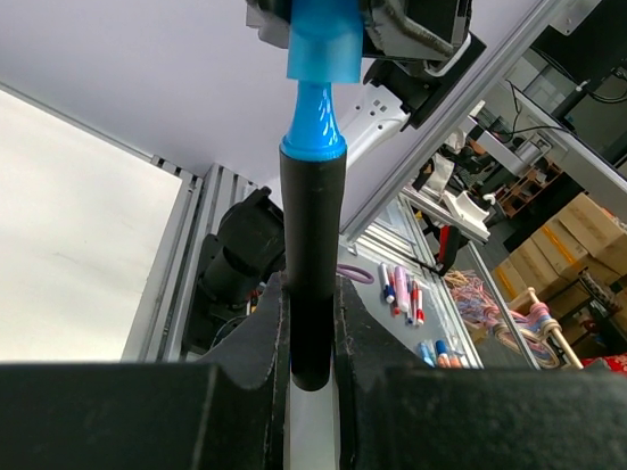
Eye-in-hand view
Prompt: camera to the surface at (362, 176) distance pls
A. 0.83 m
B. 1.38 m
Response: A

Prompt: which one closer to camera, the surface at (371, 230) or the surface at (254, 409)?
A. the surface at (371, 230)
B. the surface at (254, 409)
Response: B

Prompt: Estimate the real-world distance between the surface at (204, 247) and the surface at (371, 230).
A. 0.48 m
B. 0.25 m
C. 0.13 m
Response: A

